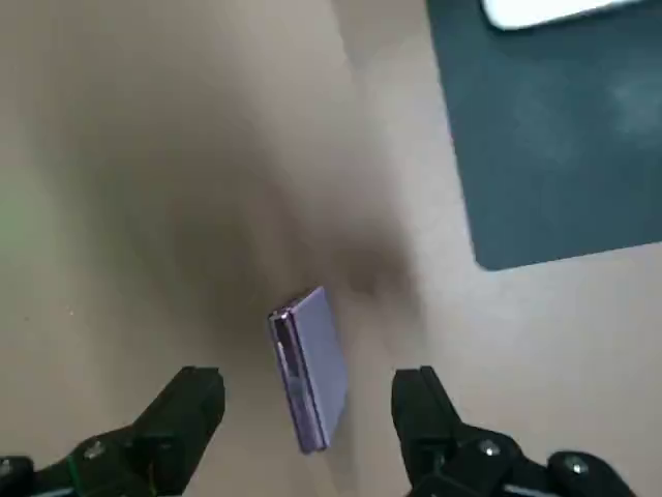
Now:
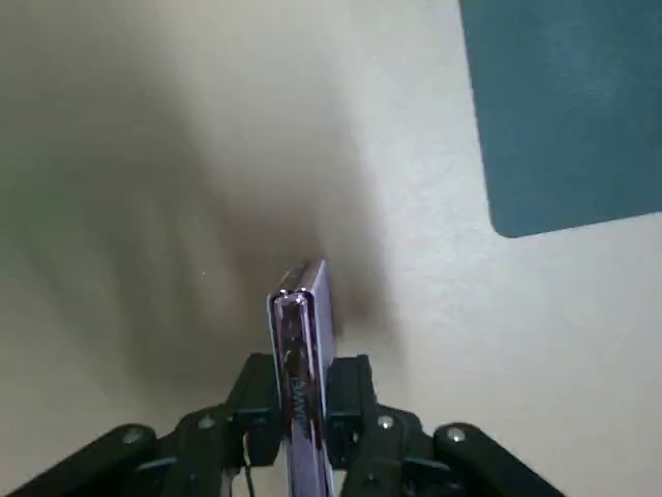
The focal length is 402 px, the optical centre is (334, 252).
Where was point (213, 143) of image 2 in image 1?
[263, 202]
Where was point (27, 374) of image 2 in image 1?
[129, 372]
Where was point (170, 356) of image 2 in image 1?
[230, 361]
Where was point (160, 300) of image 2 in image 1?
[224, 318]
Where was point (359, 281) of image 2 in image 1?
[372, 305]
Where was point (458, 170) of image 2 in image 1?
[447, 219]
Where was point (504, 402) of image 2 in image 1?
[492, 404]
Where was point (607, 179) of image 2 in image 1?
[569, 224]
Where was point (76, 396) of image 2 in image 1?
[162, 389]
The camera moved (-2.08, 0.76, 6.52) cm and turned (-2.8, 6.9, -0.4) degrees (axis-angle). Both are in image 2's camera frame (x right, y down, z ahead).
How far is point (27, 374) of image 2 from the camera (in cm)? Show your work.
Match in image 1: (129, 372)
Lens distortion: small
With the camera's turn undone = (129, 372) rotated by (2.8, -6.9, 0.4) degrees = (66, 357)
Parallax in x = 66 - 27 = 39 px
Pixels from centre = 66 - 334 = -268 px
Depth = (focal length × move right - pixels from centre × move ahead) / parallax = (402 × (-2.08) - (-268) × 6.52) / 39 = (-836.16 - (-1747.36)) / 39 = 911.2 / 39 = 23.4 cm
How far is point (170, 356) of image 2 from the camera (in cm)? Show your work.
Match in image 1: (230, 361)
Lens distortion: small
With the camera's turn undone = (230, 361) rotated by (2.8, -6.9, 0.4) degrees = (177, 343)
Parallax in y = 343 - 356 = -13 px
Pixels from centre = 343 - 252 = 91 px
Depth = (focal length × move down - pixels from centre × move ahead) / parallax = (402 × 0.76 - 91 × 6.52) / (-13) = (305.52 - 593.32) / (-13) = -287.8 / (-13) = 22.1 cm
